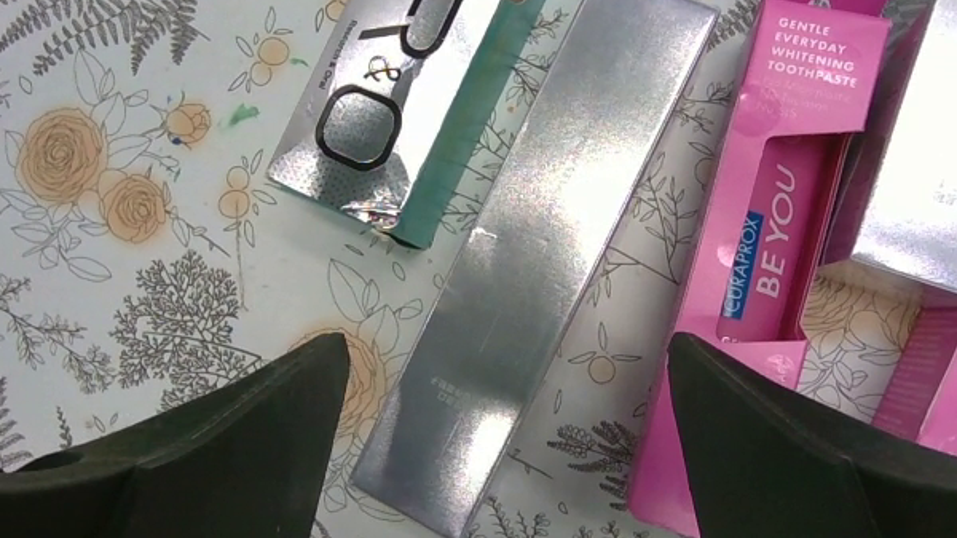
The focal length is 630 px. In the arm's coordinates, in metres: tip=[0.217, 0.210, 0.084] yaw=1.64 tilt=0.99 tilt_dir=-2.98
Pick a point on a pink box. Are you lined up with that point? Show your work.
Pink box: pixel (817, 40)
Going straight down, the gripper lands at: (520, 346)
Error right in the image ~ 0.087 m
Error up in the image ~ 0.088 m
Image right, in the arm's axes = (cos(yaw), sin(yaw)) = (cos(1.64), sin(1.64)) = (-0.069, 0.998)
Image up, in the arm's axes = (-sin(yaw), cos(yaw)) = (-0.998, -0.069)
Move = error right * image right + error up * image up = 0.087 * (-0.069, 0.998) + 0.088 * (-0.998, -0.069) = (-0.094, 0.081) m
Goal = tip + move = (0.217, 0.210) + (-0.094, 0.081) = (0.123, 0.291) m
Length of the move = sqrt((-0.094)**2 + 0.081**2) = 0.124 m
Lined up (within 0.02 m)? 0.124 >= 0.02, so no
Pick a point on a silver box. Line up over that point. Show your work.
Silver box: pixel (632, 45)
Going straight down, the gripper lands at: (520, 346)
Error right in the image ~ 0.033 m
Error up in the image ~ 0.085 m
Image right, in the arm's axes = (cos(yaw), sin(yaw)) = (cos(1.64), sin(1.64)) = (-0.069, 0.998)
Image up, in the arm's axes = (-sin(yaw), cos(yaw)) = (-0.998, -0.069)
Move = error right * image right + error up * image up = 0.033 * (-0.069, 0.998) + 0.085 * (-0.998, -0.069) = (-0.087, 0.027) m
Goal = tip + move = (0.217, 0.210) + (-0.087, 0.027) = (0.130, 0.237) m
Length of the move = sqrt((-0.087)**2 + 0.027**2) = 0.091 m
Lined up before the move (within 0.02 m)? 0.091 >= 0.02, so no
